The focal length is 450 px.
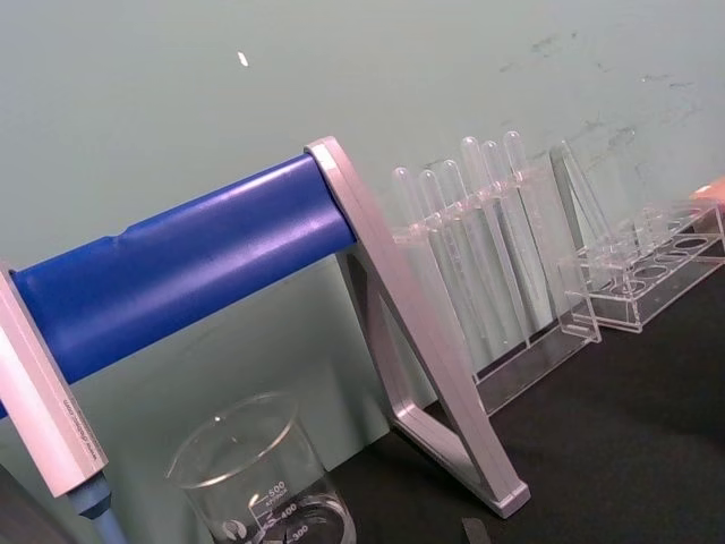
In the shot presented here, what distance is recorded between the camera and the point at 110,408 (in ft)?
1.152
